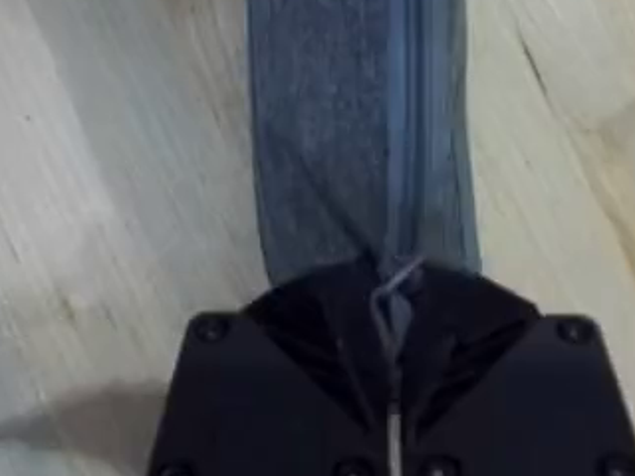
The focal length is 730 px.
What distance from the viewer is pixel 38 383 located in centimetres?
25.9

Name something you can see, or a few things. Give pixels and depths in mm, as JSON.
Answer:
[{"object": "zipper", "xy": [411, 94], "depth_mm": 195}, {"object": "bag", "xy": [348, 74], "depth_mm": 208}]

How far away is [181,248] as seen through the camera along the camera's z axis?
273mm

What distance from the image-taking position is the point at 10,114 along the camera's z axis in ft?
0.88

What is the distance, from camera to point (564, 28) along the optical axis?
12.27 inches

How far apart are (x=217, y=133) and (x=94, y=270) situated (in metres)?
0.07

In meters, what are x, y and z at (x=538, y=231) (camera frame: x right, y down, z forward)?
(0.093, -0.003, 0.297)

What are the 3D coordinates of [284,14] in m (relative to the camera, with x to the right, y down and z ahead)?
(-0.010, -0.071, 0.232)

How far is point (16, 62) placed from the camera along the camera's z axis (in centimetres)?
27.2

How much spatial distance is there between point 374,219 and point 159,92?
4.70 inches

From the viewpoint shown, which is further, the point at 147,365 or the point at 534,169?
the point at 534,169

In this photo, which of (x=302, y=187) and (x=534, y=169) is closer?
(x=302, y=187)

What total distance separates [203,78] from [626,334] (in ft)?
0.66

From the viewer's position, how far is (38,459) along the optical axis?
0.841ft

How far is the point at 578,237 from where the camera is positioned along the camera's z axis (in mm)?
299

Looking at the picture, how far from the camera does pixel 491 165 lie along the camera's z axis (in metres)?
0.30

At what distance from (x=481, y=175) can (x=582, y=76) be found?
6.8cm

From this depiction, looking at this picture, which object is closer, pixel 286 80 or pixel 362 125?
pixel 362 125
